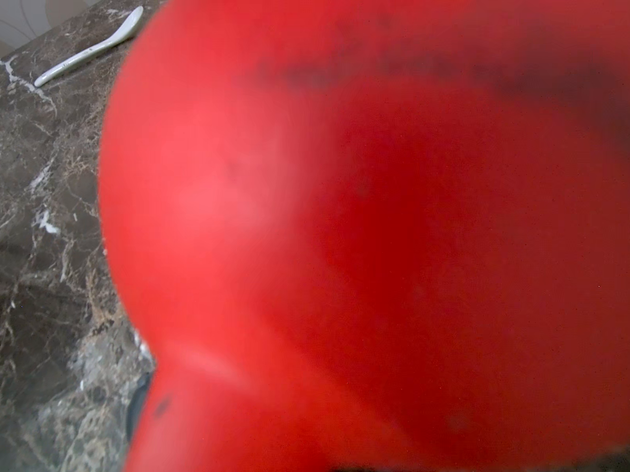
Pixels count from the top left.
Question: Compute the depth of pixel (61, 410) in camera coordinates. Give it in centimetres. Roughly is fine.
Answer: 11 cm

Question: Range to pixel (68, 403)? Give it in centimetres. Roughly is fine.
Answer: 11 cm

Question: how far is pixel (20, 19) from pixel (351, 371) in real life
Give it in centimetres. Roughly is fine.
Answer: 55 cm

Question: Pixel (117, 424): less than 4.3 cm from camera? Reply YES or NO.
Answer: NO

Question: closer to camera: pixel (20, 19) or pixel (51, 325)?
Answer: Pixel (51, 325)

Question: Please compare pixel (73, 182) and pixel (351, 371) and say which is nearer to the camera.
Answer: Pixel (351, 371)

